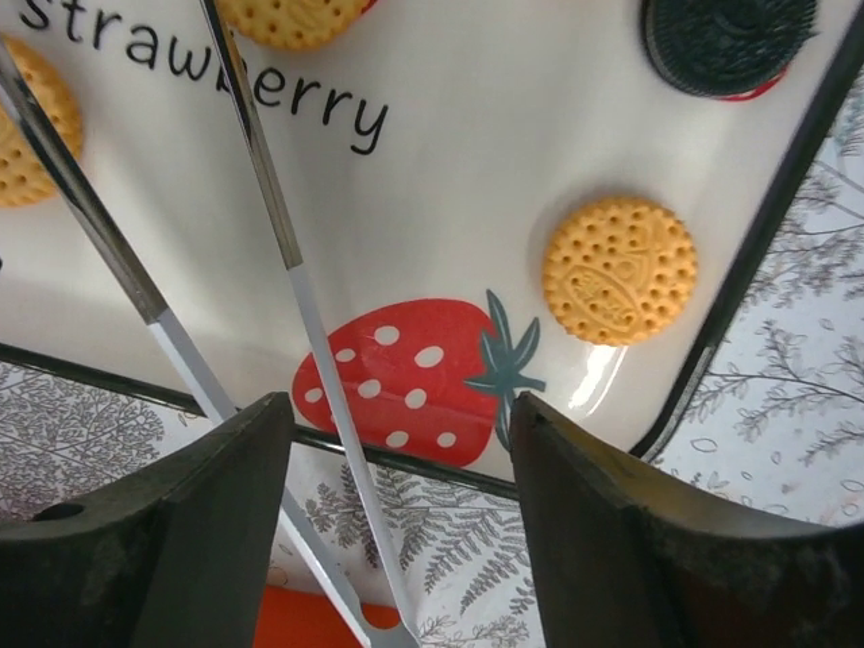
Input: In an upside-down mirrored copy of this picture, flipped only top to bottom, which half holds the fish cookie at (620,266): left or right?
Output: right
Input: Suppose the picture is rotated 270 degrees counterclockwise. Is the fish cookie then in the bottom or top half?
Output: bottom
